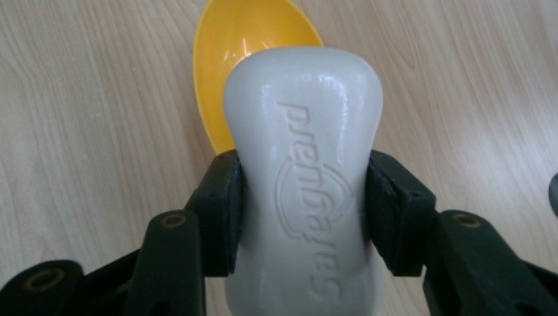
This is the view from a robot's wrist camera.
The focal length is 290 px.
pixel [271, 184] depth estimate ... 2.9 inches.
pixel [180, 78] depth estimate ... 7.9 inches.
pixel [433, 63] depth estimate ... 9.6 inches.
